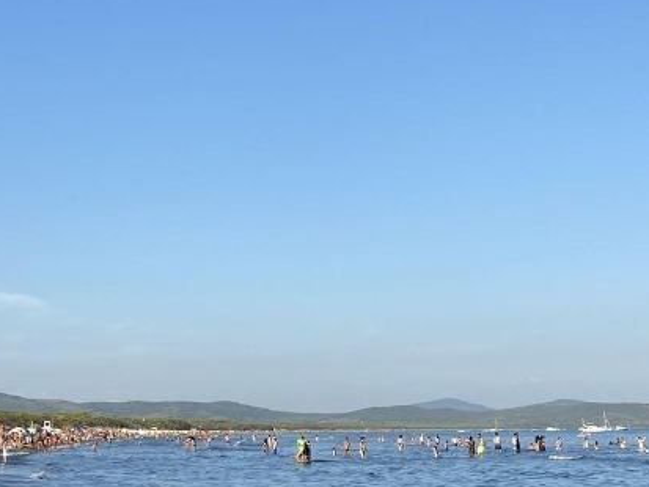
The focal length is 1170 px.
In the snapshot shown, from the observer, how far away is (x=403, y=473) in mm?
58113

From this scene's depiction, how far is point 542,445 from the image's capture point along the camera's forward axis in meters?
81.4

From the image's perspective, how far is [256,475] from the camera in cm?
5564

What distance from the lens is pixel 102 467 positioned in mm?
60469

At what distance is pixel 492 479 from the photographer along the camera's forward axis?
51868 mm

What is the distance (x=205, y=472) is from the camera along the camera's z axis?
58343mm

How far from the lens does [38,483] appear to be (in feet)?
139
